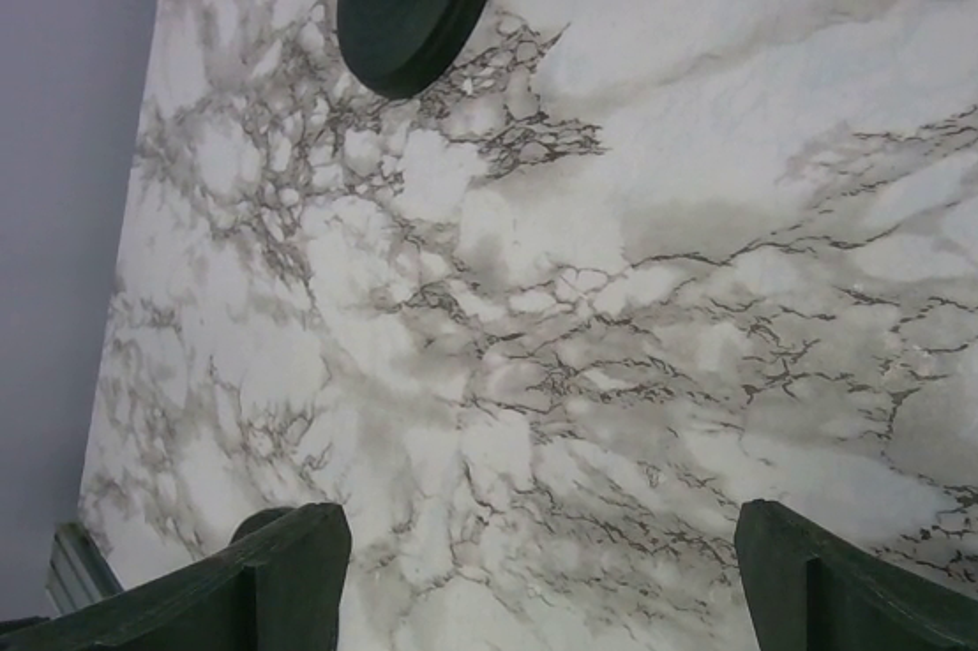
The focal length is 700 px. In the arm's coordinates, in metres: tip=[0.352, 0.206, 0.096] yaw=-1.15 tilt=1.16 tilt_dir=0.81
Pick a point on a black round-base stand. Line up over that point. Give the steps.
Black round-base stand: at (398, 43)
Where the gripper would land: (725, 519)
Gap right in the image ≈ -0.139 m
Gap up in the image ≈ 0.217 m
Image right, in the arm's axes = (cos(yaw), sin(yaw)) = (cos(-1.15), sin(-1.15)) = (0.408, -0.913)
Image up, in the arm's axes = (-sin(yaw), cos(yaw)) = (0.913, 0.408)
Move = gap right × image right + gap up × image up = -0.139 × (0.408, -0.913) + 0.217 × (0.913, 0.408) = (0.141, 0.215) m
Target = tip + move = (0.352, 0.206) + (0.141, 0.215) = (0.493, 0.421) m
Distance to move = √(0.141² + 0.215²) = 0.257 m
Lined up to begin with (within 0.02 m)? 0.257 ≥ 0.02, so no
